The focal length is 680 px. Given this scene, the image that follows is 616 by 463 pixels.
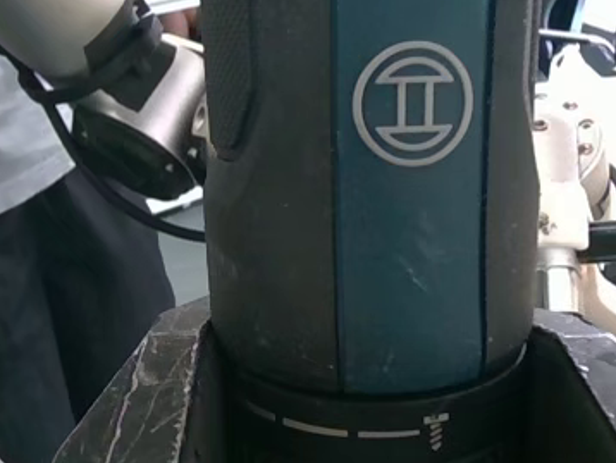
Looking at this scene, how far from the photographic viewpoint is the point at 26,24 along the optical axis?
24.7cm

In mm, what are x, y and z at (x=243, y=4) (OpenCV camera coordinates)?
(-6, -22, 64)

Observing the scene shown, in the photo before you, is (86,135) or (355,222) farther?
(86,135)

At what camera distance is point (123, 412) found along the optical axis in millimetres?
66

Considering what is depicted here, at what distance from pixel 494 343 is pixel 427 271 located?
1.2 cm

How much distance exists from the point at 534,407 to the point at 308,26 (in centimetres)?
5.0

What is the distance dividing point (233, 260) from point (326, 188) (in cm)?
1.4

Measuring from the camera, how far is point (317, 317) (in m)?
0.07

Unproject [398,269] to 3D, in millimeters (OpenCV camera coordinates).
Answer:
(9, 4, 66)

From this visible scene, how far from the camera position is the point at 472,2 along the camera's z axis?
6.2 centimetres

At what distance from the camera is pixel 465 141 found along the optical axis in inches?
2.52

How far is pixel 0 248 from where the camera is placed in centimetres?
58.1

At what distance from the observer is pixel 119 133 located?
10.74 inches

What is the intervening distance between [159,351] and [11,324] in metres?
0.57

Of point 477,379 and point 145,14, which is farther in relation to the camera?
point 145,14

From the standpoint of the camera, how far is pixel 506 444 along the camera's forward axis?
77mm

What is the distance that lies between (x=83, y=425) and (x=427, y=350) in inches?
1.39

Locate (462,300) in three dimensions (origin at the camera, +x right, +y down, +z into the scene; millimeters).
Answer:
(16, 7, 68)

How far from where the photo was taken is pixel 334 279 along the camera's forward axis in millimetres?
67

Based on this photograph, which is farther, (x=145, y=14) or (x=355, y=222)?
(x=145, y=14)
